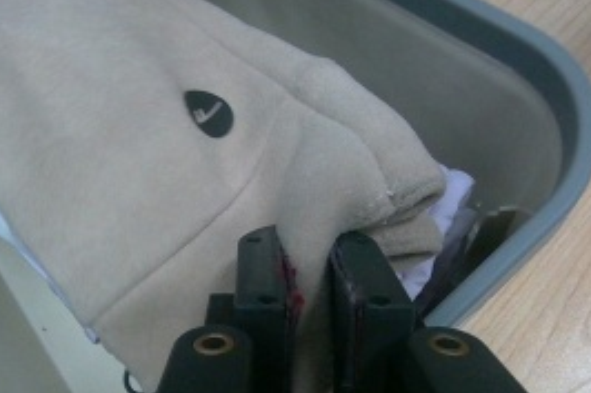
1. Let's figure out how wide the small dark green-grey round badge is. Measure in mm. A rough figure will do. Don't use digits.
eleven millimetres
